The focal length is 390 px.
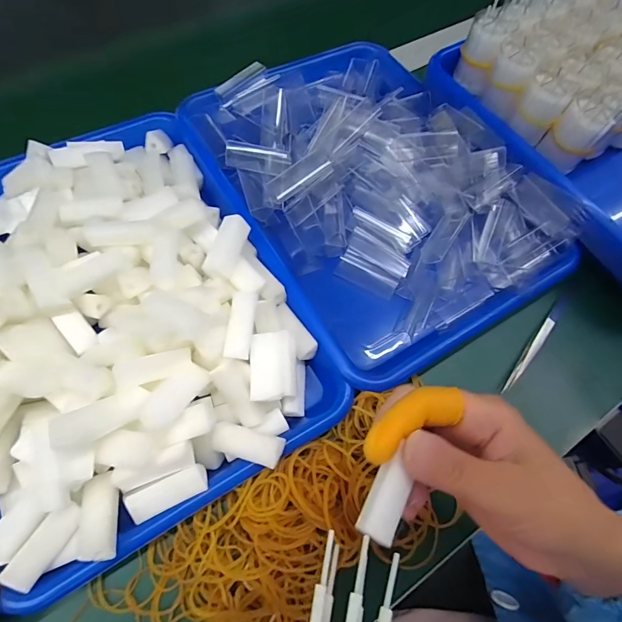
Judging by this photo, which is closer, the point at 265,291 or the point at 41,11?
the point at 265,291

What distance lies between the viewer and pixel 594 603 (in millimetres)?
211

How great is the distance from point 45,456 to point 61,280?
11.4 centimetres

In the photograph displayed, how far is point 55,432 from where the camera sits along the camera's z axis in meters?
0.208

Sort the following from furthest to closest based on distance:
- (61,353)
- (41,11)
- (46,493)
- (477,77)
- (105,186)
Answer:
(41,11) → (477,77) → (105,186) → (61,353) → (46,493)

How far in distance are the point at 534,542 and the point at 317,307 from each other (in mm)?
214

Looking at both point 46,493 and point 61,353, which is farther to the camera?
point 61,353

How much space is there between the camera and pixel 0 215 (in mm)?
299

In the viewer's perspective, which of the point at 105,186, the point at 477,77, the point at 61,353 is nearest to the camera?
the point at 61,353

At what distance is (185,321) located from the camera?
10.03 inches

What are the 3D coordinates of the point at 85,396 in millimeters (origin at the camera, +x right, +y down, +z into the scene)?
(-136, 52, 232)

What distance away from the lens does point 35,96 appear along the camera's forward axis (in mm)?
580

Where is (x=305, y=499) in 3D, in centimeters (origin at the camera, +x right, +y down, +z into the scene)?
(-0.3, 11.9, 24.2)

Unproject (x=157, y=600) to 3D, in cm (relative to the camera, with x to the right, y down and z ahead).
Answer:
(-9.6, 18.0, 24.0)

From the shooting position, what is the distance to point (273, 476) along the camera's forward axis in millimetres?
247

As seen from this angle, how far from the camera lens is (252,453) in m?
0.247

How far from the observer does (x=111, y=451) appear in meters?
0.227

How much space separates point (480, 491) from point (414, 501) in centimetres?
3.7

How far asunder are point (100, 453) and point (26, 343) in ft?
0.299

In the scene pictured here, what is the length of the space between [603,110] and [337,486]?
1.194 feet

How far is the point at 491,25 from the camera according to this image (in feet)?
1.171

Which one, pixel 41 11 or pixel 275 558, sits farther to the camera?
pixel 41 11

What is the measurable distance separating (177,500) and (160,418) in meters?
0.051
